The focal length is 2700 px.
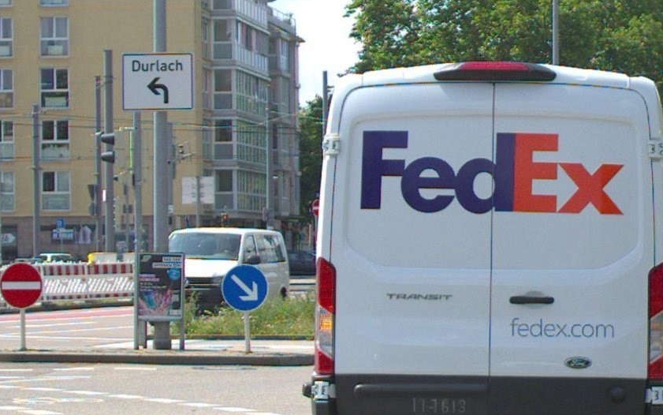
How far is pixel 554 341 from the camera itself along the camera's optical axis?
14114 mm

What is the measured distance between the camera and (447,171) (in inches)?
561

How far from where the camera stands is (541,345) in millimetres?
14127

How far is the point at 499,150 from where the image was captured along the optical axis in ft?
46.7

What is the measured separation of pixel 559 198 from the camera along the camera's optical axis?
1420cm

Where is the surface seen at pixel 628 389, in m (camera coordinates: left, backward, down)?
(-1.56, -14.14, 0.95)

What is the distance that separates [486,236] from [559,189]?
46 centimetres

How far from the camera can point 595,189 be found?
14.2 meters

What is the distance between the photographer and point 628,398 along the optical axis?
46.3 ft

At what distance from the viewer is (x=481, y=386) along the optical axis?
14.1 m

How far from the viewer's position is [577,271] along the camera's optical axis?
14.1 metres

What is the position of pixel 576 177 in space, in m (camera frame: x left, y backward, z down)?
(-1.29, -14.19, -0.15)

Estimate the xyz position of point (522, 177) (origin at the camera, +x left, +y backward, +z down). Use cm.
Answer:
(-100, -1421, -16)
